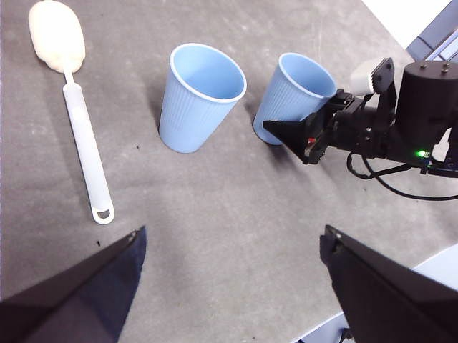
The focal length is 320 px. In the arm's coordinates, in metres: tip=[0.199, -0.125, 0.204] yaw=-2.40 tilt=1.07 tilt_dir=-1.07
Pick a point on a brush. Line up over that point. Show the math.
Brush: at (78, 136)
Going straight down, the gripper lands at: (142, 335)
Gap right in the image ~ -0.100 m
Gap up in the image ~ 0.174 m
Image right, in the arm's axes = (cos(yaw), sin(yaw)) = (cos(-2.40), sin(-2.40)) = (-0.737, -0.675)
Image up, in the arm's axes = (-sin(yaw), cos(yaw)) = (0.675, -0.737)
Move = gap right * image right + gap up * image up = -0.100 * (-0.737, -0.675) + 0.174 * (0.675, -0.737) = (0.191, -0.061) m
Goal = tip + move = (0.199, -0.125) + (0.191, -0.061) = (0.390, -0.186) m
Distance to move = sqrt(0.191**2 + (-0.061)**2) = 0.201 m
Already lined up (within 0.02 m)? 0.201 >= 0.02, so no
